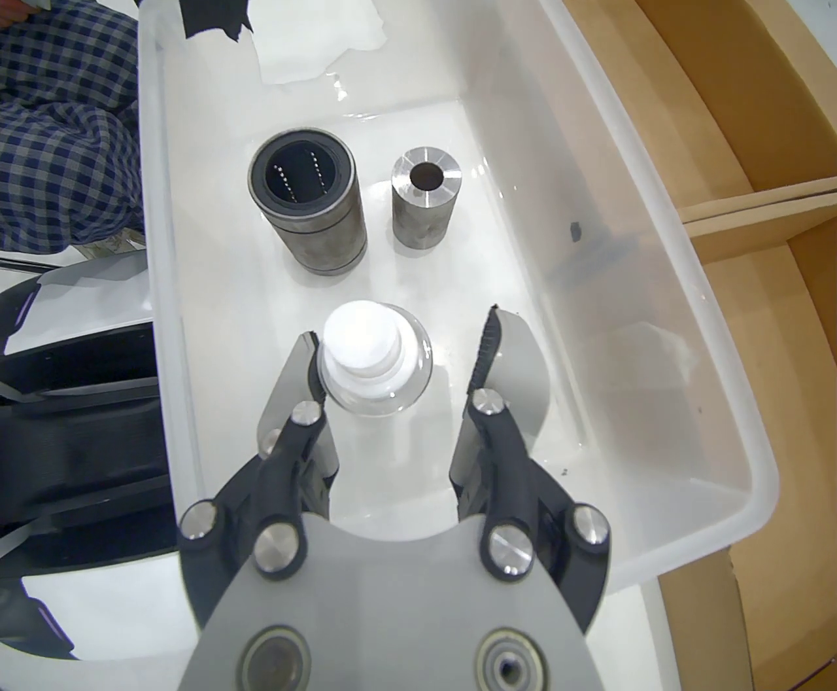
In the real world, how wide is the smaller steel sleeve at <424, 196>? In millimeters, please. Number only.
36
how long the smaller steel sleeve at <424, 196> is? In millimeters, please. Number only.
59
How far is the tray at <654, 275> to the smaller steel sleeve at <424, 196>? In millimeters, please. Number only.
113
whats closer to the camera the smaller steel sleeve at <424, 196> or the tray at <654, 275>
tray
